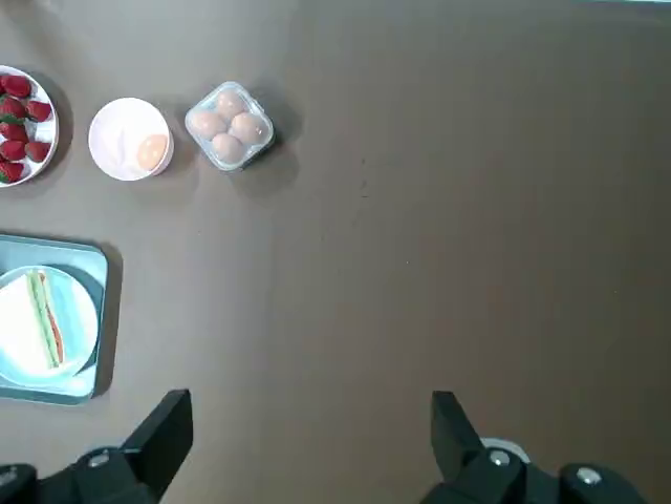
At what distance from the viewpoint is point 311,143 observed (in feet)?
2.03

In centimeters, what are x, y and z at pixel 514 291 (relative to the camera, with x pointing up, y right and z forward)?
(-5.7, 27.0, 61.6)

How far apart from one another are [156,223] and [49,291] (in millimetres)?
185

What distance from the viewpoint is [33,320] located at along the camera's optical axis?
0.59 metres

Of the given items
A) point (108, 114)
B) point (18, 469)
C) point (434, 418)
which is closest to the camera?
point (18, 469)

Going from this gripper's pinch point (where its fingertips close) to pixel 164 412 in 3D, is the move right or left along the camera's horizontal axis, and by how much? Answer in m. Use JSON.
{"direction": "left", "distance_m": 0.043}

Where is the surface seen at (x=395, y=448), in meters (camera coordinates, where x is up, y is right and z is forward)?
(-0.301, 0.091, 0.625)

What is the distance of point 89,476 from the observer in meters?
0.09

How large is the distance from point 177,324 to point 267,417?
200mm

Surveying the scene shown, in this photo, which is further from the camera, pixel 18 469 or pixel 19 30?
pixel 19 30

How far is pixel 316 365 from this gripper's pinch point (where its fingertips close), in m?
0.48

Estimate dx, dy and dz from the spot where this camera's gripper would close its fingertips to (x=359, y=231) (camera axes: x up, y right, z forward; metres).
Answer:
(0.089, 0.042, 0.465)

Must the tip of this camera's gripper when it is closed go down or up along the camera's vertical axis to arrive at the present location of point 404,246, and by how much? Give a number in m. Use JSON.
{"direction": "up", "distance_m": 0.066}

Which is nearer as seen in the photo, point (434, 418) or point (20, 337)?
point (434, 418)

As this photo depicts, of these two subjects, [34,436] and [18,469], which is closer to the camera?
[18,469]

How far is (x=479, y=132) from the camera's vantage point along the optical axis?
61.3cm

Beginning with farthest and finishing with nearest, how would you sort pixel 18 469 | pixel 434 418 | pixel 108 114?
pixel 108 114 → pixel 434 418 → pixel 18 469

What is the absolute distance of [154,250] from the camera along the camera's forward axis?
0.63 metres

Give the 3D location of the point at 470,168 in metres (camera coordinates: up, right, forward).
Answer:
(0.129, 0.202, 0.615)

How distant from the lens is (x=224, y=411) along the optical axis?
0.63 metres

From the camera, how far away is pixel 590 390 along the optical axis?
0.62 m

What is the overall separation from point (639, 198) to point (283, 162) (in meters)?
0.54

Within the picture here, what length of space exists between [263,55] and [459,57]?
0.30 metres

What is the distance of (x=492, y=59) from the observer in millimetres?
611

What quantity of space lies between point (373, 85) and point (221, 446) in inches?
23.82

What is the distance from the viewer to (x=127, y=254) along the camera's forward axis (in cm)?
62.9

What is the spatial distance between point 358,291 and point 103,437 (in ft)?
1.52
